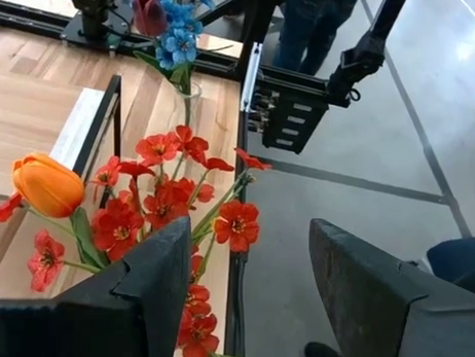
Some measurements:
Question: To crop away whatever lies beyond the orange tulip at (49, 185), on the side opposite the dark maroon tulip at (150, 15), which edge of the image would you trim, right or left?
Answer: left

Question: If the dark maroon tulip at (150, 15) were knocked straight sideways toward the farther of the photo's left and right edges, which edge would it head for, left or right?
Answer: right

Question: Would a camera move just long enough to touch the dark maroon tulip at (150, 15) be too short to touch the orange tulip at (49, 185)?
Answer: no

